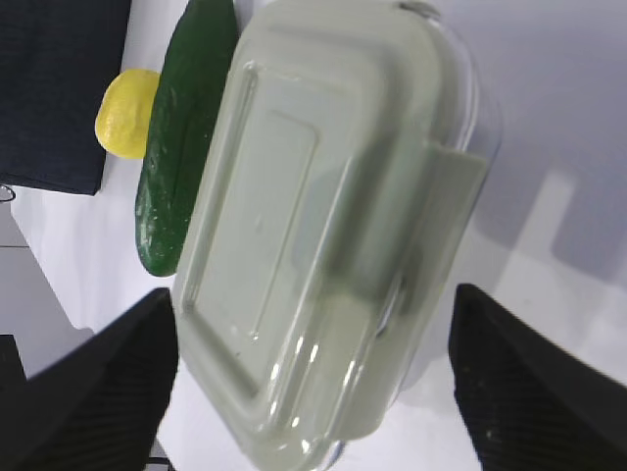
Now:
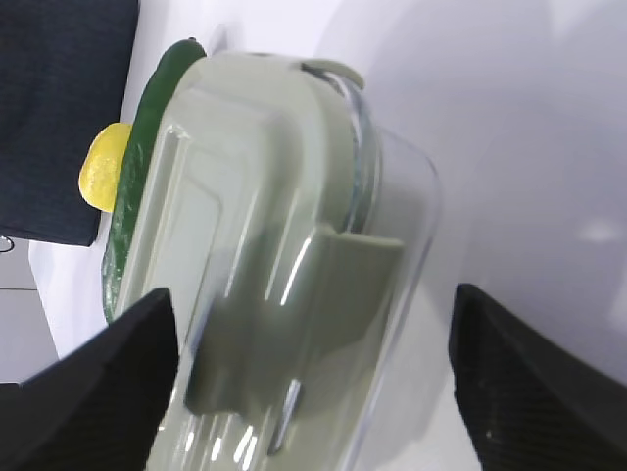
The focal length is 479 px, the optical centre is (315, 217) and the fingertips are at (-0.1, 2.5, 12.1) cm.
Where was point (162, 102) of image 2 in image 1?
[194, 47]
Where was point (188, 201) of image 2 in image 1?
[273, 133]
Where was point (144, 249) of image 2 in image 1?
[221, 182]
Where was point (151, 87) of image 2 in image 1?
[180, 32]
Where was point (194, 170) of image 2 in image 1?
[280, 103]
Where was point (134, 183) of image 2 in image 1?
[168, 126]
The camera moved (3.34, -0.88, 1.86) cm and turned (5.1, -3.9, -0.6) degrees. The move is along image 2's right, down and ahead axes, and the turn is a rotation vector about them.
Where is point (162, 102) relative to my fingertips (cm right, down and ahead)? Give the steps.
In image 1: (194, 47)
Lens distortion: small
Corrected for the turn = (194, 47) rotated by (-5.1, 3.9, 0.6) degrees = (232, 95)
Shift in x = 232 - 162 = 70 px
Pixels from centre = 232 - 315 = -83 px
Depth = (focal length · move right - pixels from centre · move ahead) / shift = (479 · 3.34 - (-83) · 1.86) / 70 = (1599.86 - (-154.38)) / 70 = 1754.24 / 70 = 25.1 cm
Right of the camera = (x - centre x) · depth / focal length = (162 - 315) · 25.1 / 479 = -8.0 cm
Down from the camera = (y - centre y) · depth / focal length = (102 - 217) · 25.1 / 479 = -6.0 cm
Offset = (right, down, depth) - fingertips = (-8.0, -6.0, 25.1) - (-0.1, 2.5, 12.1) = (-7.9, -8.5, 13.0) cm
Between the fingers? no
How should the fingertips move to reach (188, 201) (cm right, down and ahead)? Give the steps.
In image 1: (273, 133)
Lens distortion: small
Corrected for the turn = (273, 133) rotated by (-5.1, 3.9, 0.6) degrees = (307, 176)
Shift in x = 307 - 188 = 119 px
Pixels from centre = 307 - 315 = -8 px
Depth = (focal length · move right - pixels from centre · move ahead) / shift = (479 · 3.34 - (-8) · 1.86) / 119 = (1599.86 - (-14.88)) / 119 = 1614.74 / 119 = 13.6 cm
Right of the camera = (x - centre x) · depth / focal length = (188 - 315) · 13.6 / 479 = -3.6 cm
Down from the camera = (y - centre y) · depth / focal length = (201 - 217) · 13.6 / 479 = -0.5 cm
Offset = (right, down, depth) - fingertips = (-3.6, -0.5, 13.6) - (-0.1, 2.5, 12.1) = (-3.5, -3.0, 1.5) cm
Between the fingers? no
